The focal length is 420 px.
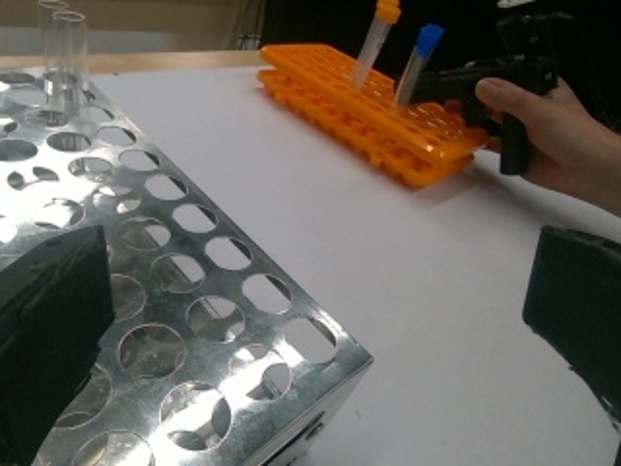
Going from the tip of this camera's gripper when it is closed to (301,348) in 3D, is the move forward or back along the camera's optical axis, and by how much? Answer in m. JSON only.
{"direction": "forward", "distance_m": 0.029}

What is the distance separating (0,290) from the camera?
6.0 centimetres

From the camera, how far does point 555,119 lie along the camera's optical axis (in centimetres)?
38.6

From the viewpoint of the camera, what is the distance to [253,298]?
152 mm

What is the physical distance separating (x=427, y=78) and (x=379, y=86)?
7.3cm

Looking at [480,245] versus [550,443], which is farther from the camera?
[480,245]

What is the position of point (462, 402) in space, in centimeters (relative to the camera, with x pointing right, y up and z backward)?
(8.4, -9.4, -24.1)

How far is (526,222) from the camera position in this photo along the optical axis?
437 millimetres

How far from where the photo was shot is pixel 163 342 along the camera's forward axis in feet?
0.410

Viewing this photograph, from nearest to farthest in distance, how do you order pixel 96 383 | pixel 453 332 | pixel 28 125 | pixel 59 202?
pixel 96 383 → pixel 59 202 → pixel 28 125 → pixel 453 332

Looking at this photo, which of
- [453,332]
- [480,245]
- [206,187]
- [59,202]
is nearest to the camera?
[59,202]

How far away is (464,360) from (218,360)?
0.620 ft

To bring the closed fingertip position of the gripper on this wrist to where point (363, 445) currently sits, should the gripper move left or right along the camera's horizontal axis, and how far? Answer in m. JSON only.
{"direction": "right", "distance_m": 0.025}

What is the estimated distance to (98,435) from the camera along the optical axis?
100 mm

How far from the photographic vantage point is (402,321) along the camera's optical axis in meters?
0.275

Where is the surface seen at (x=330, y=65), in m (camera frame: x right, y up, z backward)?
(0.022, 0.195, -0.493)

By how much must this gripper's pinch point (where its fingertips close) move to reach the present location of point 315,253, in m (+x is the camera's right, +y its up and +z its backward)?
(0.003, -0.012, -0.187)

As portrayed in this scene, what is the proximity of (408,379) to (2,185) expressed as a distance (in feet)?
0.717

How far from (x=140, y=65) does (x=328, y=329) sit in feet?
1.584

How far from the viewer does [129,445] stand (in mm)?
101

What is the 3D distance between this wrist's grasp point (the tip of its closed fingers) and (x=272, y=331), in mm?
45

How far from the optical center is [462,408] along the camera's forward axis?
0.779ft

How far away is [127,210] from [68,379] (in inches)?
4.16

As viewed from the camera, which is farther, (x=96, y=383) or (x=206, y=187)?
(x=206, y=187)

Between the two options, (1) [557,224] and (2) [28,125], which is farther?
(1) [557,224]

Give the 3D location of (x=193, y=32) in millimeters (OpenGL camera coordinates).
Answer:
(-490, 836, -1709)

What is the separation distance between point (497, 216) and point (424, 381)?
0.790ft
